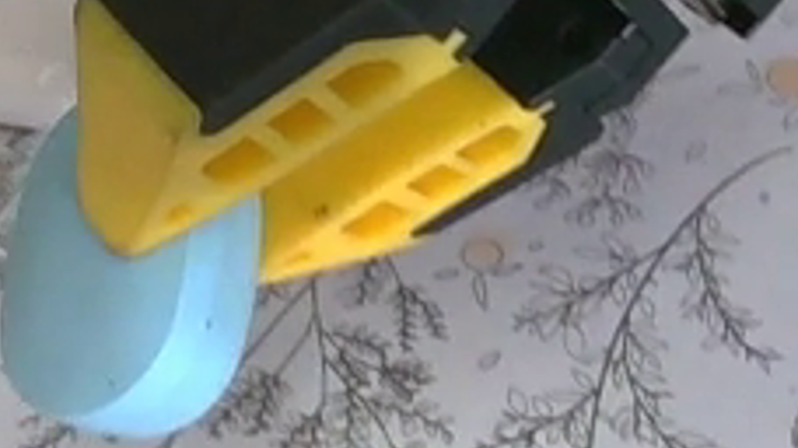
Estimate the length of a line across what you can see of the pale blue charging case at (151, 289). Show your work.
Real size ≈ 4.2 cm
Endpoints: (8, 254), (249, 314)
Size in pixels = √((249 - 8)² + (314 - 254)²) = 248 px
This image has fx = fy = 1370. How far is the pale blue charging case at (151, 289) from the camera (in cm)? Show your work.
Distance from the camera = focal length · real size / size in pixels = 1370 · 4.2 / 248 = 23.2 cm
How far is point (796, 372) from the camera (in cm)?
27.0
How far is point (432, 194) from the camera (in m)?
0.233
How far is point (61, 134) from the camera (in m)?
0.232
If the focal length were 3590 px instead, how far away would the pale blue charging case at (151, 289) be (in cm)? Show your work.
Distance from the camera = focal length · real size / size in pixels = 3590 · 4.2 / 248 = 60.8 cm
